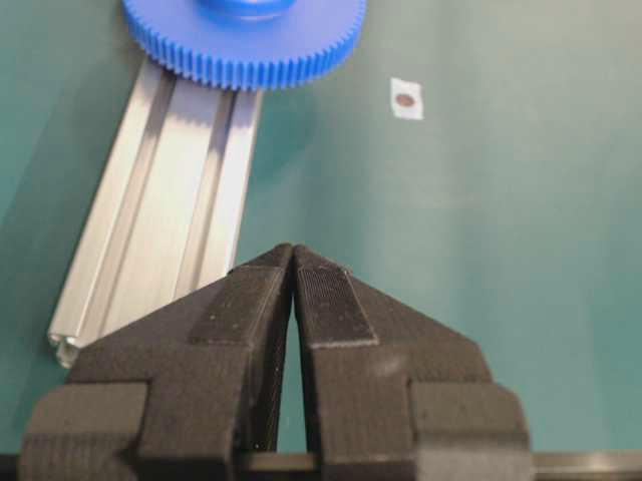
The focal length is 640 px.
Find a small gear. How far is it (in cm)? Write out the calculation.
Location: (247, 44)
Edge pixels: (139, 45), (355, 45)
Size in pixels = 355 - 139 = 216 px
Real size ≈ 11.3 cm
Depth = focal length × real size / size in pixels = 640 × 11.3 / 216 = 33.5 cm
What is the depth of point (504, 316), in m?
0.312
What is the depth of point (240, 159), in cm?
31.5
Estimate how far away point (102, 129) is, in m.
0.346
